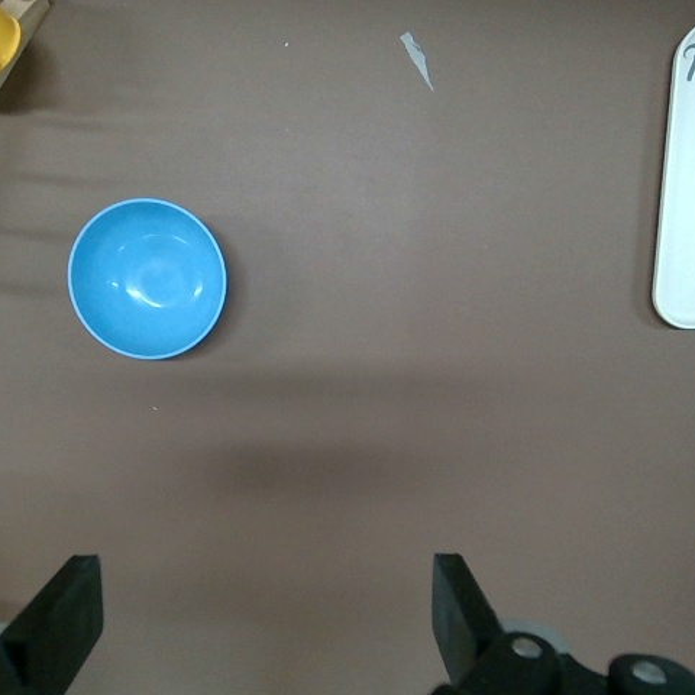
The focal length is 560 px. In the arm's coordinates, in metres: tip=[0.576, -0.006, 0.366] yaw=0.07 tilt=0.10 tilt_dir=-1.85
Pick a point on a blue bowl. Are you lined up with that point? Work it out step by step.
Blue bowl: pixel (146, 267)
Spot straight below the gripper: (306, 349)
Offset right in the picture ≈ -0.144 m
Offset up in the picture ≈ 0.079 m
Picture right, in the arm's axes = (cos(yaw), sin(yaw)) = (cos(0.07), sin(0.07)) = (0.998, 0.070)
Picture up, in the arm's axes = (-sin(yaw), cos(yaw)) = (-0.070, 0.998)
Move = offset right × picture right + offset up × picture up = -0.144 × (0.998, 0.070) + 0.079 × (-0.070, 0.998) = (-0.149, 0.069) m
Target = tip + move = (0.576, -0.006) + (-0.149, 0.069) = (0.427, 0.063) m
Distance to move = √((-0.149)² + 0.069²) = 0.164 m
Lined up (within 0.02 m)? 0.164 ≥ 0.02, so no
